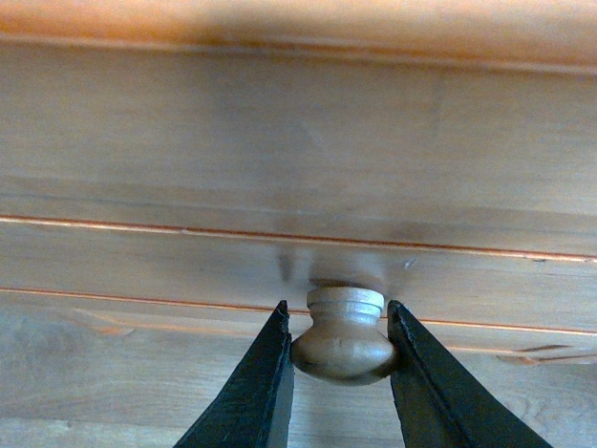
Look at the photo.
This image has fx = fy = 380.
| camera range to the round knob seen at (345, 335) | 8 cm. |
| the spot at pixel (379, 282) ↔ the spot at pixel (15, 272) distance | 9 cm. |
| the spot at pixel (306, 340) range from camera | 8 cm. |
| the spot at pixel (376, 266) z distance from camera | 8 cm. |
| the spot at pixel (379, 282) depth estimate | 8 cm. |
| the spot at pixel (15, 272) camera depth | 10 cm. |
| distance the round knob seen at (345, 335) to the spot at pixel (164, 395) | 37 cm. |
